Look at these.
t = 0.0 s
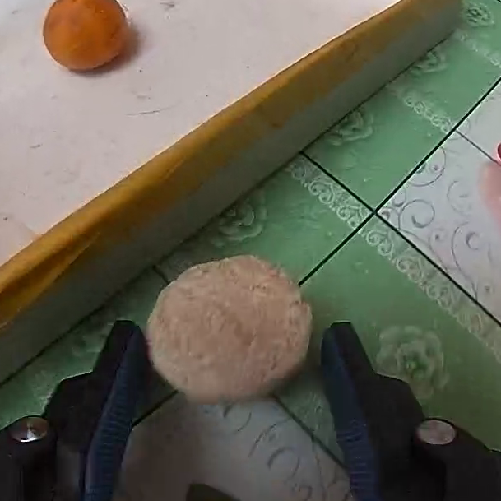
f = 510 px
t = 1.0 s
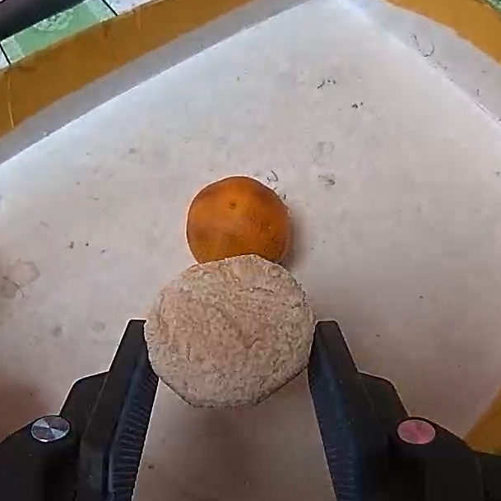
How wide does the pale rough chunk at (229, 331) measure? Close to 36 millimeters.
